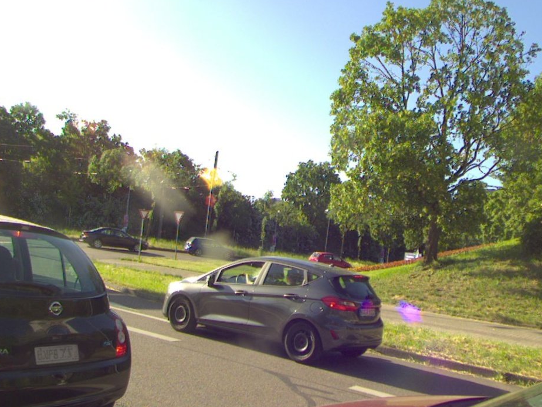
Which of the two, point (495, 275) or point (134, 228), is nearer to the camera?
point (495, 275)

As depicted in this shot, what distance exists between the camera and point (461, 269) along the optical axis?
22.5 metres

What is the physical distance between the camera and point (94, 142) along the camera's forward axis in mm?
75470

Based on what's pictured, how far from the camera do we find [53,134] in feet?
260

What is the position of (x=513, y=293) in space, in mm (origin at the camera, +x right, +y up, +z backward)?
(8005, -2864, -18724)

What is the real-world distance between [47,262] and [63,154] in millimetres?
75821

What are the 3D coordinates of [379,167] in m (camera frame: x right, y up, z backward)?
(4.25, 1.35, -22.82)

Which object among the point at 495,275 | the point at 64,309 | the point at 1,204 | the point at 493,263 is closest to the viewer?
the point at 64,309

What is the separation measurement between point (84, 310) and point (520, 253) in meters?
21.4

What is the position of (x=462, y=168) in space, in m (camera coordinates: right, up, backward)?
(7.95, 1.39, -24.04)

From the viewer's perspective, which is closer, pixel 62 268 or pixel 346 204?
pixel 62 268

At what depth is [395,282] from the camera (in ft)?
76.7

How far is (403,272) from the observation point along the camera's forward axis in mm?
24615

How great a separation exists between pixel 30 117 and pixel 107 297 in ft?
253

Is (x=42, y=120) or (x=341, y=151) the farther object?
(x=42, y=120)

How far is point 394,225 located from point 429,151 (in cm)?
1952

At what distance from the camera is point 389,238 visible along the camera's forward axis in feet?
144

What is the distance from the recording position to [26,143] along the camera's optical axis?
69260 millimetres

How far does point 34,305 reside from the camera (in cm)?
371

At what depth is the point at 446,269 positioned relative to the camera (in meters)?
23.1

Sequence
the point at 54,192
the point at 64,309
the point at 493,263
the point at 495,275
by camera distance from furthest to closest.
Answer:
1. the point at 54,192
2. the point at 493,263
3. the point at 495,275
4. the point at 64,309

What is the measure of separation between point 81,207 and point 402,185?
60.2 m

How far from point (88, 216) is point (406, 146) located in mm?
61551
